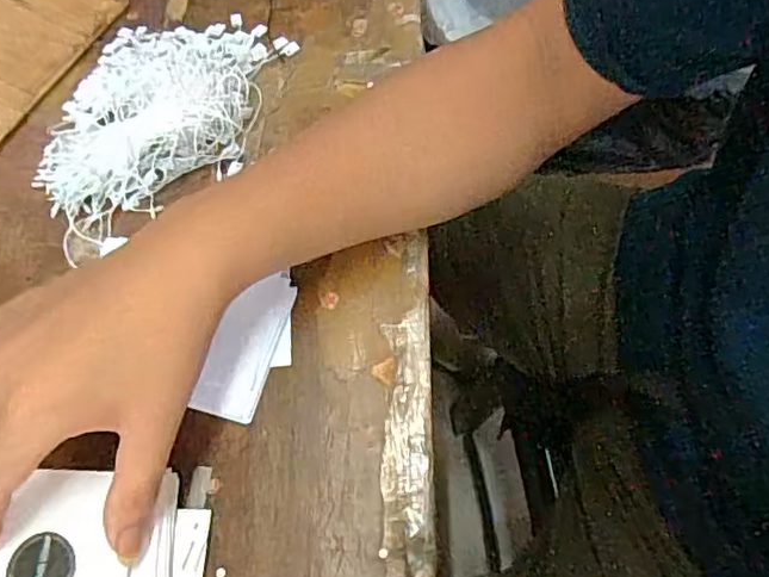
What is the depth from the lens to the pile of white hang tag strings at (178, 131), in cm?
39.9
